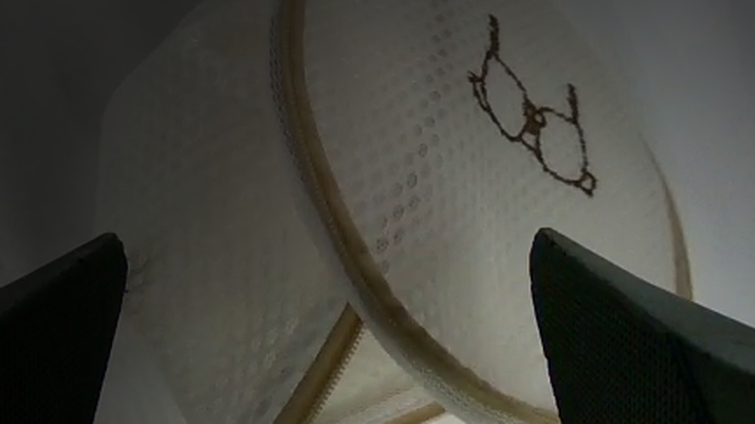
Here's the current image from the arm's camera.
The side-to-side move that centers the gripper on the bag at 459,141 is 3.3 centimeters to the right.
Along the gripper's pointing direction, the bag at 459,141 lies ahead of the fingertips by 2.9 centimeters.
